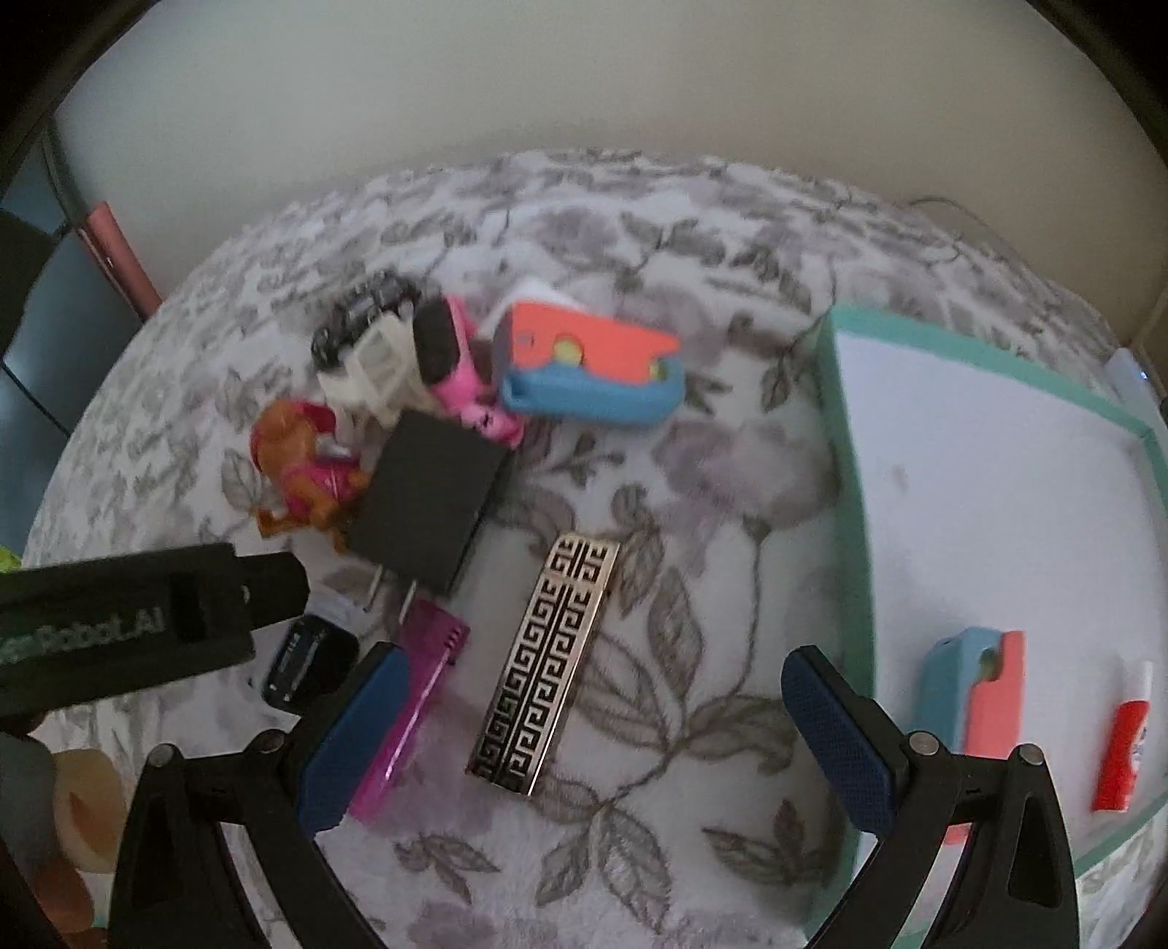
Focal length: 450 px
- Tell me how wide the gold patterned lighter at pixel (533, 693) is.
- 0.020 m
